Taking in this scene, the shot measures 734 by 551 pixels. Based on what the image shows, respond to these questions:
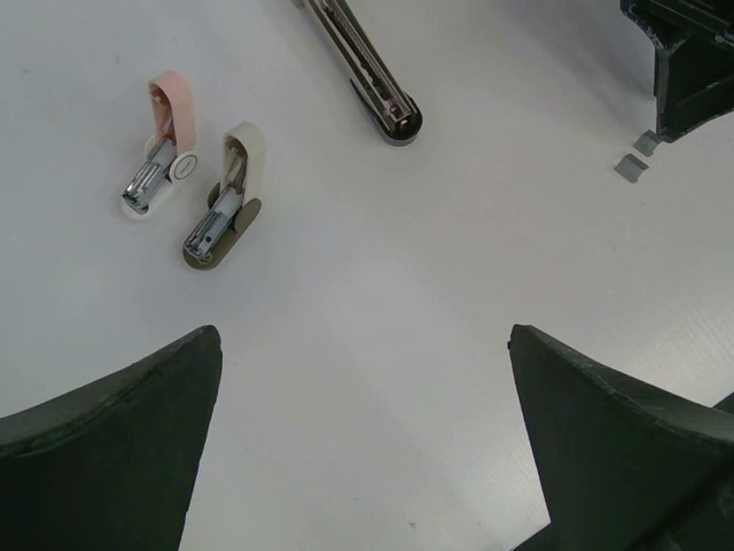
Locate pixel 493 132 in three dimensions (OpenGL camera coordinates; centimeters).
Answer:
(9.0, 10.2, -35.2)

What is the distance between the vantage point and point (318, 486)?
1.092ft

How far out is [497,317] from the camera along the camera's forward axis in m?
0.34

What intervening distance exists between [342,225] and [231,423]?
0.16 meters

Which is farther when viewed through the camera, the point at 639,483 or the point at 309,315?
the point at 309,315

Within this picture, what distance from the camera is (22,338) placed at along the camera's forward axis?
35.7cm

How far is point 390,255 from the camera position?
13.65 inches

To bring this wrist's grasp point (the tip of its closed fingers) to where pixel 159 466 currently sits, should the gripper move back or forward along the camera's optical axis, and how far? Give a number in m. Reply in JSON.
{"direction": "back", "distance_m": 0.043}

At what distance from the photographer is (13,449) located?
64 millimetres

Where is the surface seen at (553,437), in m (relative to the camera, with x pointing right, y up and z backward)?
(0.044, -0.038, -0.115)

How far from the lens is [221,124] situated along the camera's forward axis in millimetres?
365

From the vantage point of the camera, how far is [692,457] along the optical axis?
0.07m

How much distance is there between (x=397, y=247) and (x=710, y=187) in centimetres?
22.1

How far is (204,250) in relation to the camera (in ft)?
1.12

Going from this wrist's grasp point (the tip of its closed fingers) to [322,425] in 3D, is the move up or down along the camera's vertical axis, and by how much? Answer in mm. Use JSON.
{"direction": "down", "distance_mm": 83}

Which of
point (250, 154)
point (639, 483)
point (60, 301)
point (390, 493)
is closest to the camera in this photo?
point (639, 483)

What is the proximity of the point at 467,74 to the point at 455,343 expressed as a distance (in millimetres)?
194

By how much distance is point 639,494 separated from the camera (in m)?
0.08

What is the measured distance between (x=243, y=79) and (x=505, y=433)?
1.027 ft

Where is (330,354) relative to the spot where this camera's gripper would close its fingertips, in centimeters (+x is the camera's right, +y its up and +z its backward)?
(-2.4, -3.6, -19.3)

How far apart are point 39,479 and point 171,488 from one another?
0.05m

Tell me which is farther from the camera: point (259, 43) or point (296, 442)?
point (259, 43)

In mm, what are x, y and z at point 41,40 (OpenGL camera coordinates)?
(-250, 181, -381)

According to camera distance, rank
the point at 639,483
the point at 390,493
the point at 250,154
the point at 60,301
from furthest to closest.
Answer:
the point at 60,301, the point at 390,493, the point at 250,154, the point at 639,483

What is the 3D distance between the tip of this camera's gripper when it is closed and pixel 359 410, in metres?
0.20

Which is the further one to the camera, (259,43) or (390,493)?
(259,43)

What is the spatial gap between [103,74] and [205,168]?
11.1 cm
